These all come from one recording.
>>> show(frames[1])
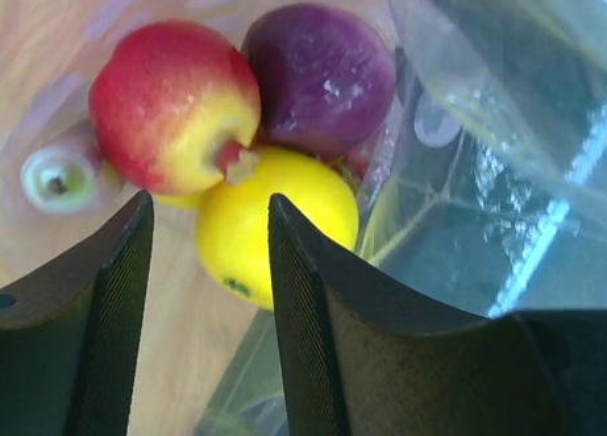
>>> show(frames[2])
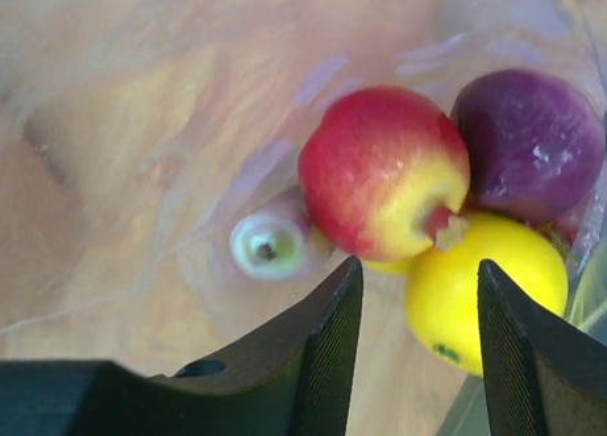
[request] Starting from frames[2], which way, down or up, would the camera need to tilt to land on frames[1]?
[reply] down
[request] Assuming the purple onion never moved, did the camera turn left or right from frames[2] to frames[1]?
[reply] right
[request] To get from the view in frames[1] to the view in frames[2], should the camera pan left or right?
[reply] left
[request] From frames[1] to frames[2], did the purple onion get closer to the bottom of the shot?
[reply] yes
